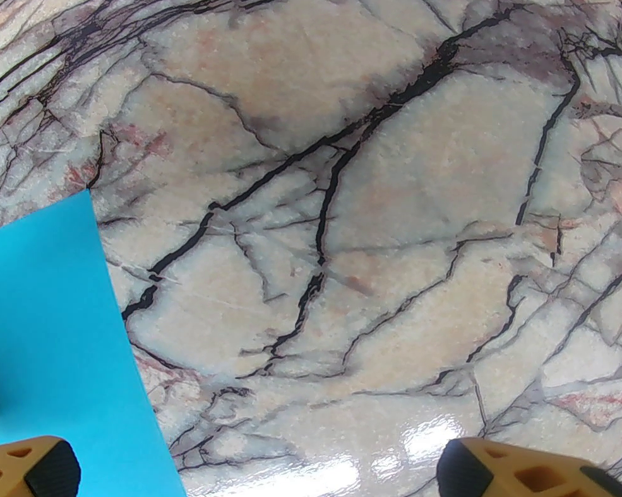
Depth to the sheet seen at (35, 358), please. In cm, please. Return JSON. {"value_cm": 17.3}
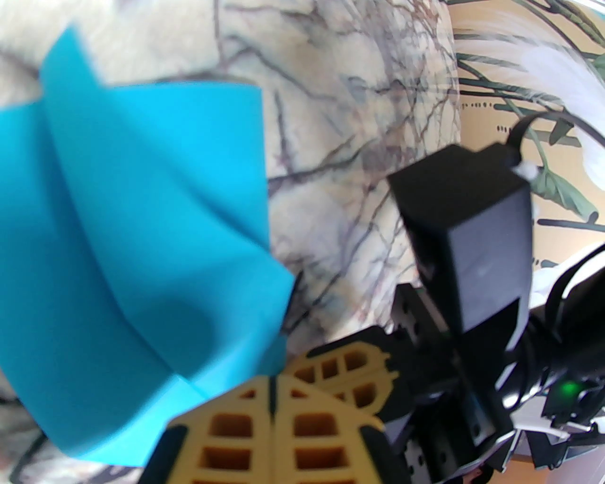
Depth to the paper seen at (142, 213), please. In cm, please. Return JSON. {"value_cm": 7.3}
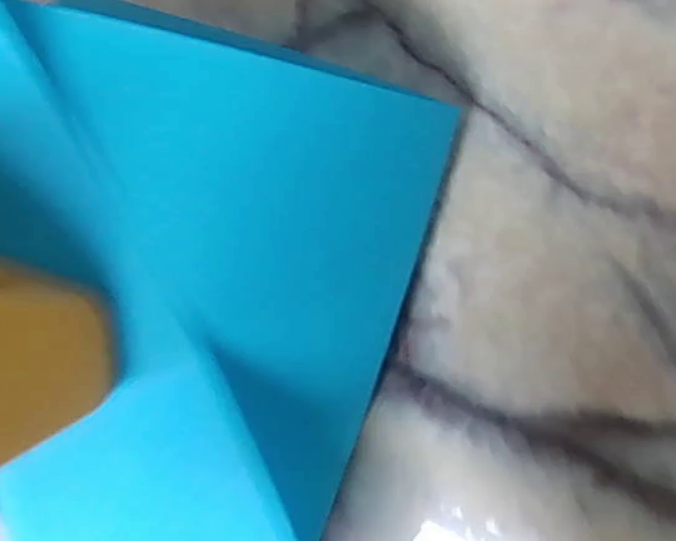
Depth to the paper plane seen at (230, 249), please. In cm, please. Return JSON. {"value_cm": 10.9}
